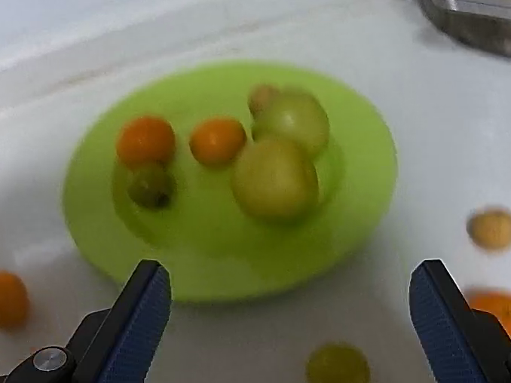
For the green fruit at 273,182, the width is 4.8 cm.
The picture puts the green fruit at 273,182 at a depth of 25.0 cm.
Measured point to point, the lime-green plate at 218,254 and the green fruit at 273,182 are 5.3 cm apart.
